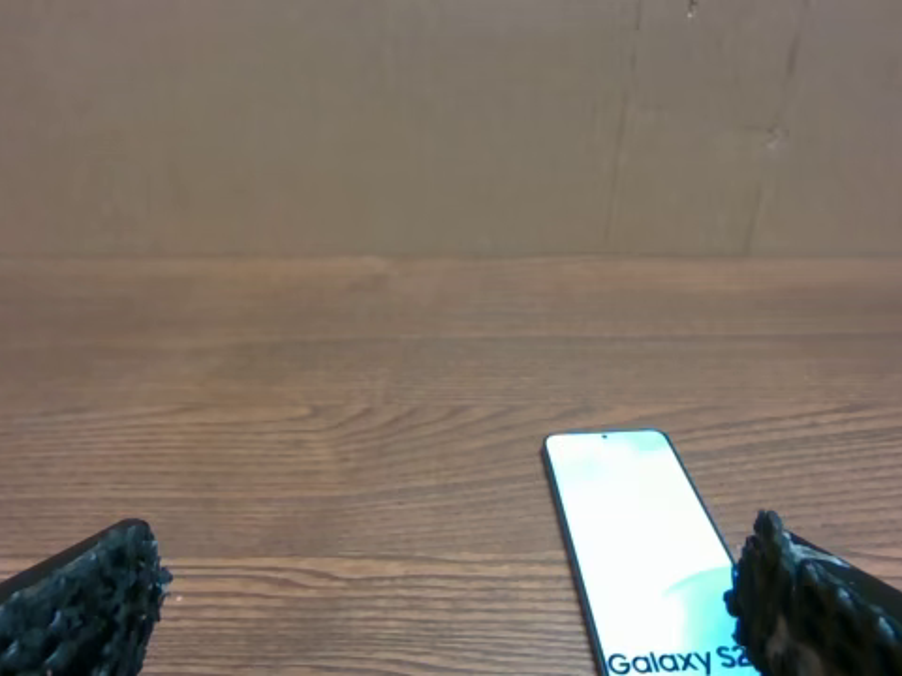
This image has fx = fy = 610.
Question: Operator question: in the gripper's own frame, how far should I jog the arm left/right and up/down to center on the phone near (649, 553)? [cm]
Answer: You'd move 9.1 centimeters right and 14.6 centimeters down.

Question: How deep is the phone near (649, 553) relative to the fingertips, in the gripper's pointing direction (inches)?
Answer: The phone near (649, 553) is 5.7 inches ahead.

